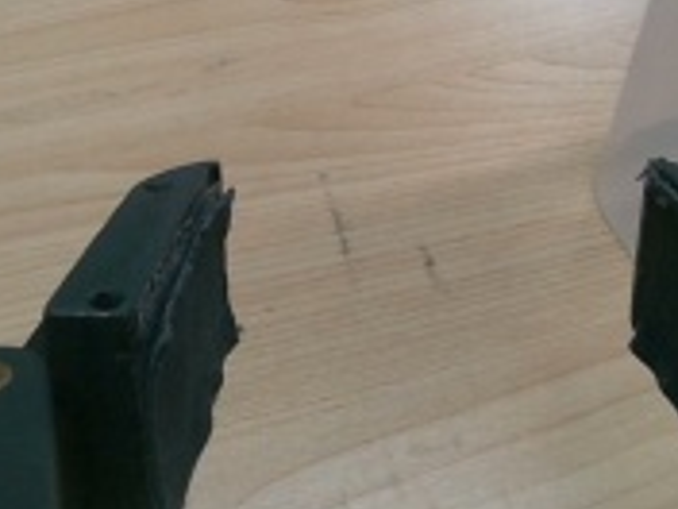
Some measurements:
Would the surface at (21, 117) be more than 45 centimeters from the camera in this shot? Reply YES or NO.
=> NO
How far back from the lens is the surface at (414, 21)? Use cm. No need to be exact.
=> approximately 28 centimeters
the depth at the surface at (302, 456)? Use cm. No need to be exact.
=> approximately 20 centimeters
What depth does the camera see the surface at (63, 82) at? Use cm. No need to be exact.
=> approximately 27 centimeters
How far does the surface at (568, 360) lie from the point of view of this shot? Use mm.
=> approximately 214 millimeters
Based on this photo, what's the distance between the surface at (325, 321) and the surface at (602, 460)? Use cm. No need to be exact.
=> approximately 8 centimeters
